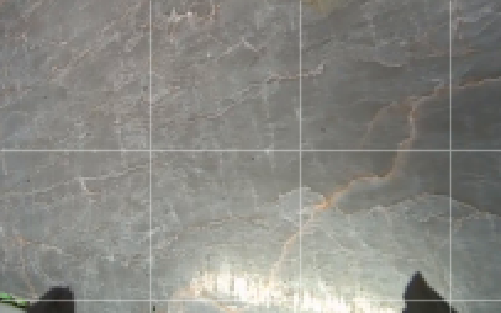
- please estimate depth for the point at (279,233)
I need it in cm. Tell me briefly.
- Around 22.7cm.
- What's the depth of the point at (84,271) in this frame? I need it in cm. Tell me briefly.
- Around 29.9cm.
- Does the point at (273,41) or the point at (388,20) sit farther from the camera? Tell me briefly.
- The point at (273,41) is deeper.
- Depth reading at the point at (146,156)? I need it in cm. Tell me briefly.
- 26.9cm, roughly.
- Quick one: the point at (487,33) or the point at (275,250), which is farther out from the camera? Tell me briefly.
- The point at (275,250) is further.
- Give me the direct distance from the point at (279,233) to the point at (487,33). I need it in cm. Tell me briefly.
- Approximately 13.9cm.
